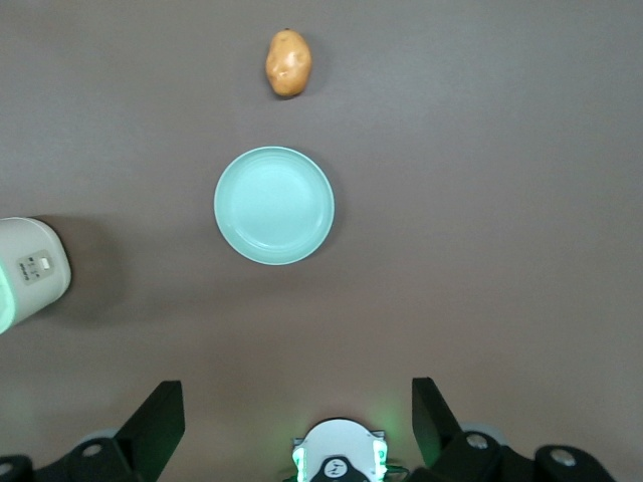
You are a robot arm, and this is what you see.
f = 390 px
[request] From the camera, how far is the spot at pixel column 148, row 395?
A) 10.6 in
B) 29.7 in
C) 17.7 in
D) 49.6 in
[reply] B
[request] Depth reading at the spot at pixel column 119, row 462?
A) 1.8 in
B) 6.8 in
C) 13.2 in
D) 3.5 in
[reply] D
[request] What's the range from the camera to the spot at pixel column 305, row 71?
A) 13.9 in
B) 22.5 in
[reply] B
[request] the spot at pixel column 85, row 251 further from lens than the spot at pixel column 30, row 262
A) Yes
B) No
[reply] A
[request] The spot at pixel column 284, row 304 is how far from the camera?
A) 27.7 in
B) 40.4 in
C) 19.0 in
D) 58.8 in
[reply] A
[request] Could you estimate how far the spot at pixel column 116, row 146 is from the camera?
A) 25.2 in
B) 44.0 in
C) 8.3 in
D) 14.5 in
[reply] A
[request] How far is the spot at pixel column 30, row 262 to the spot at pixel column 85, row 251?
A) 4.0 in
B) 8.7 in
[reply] A
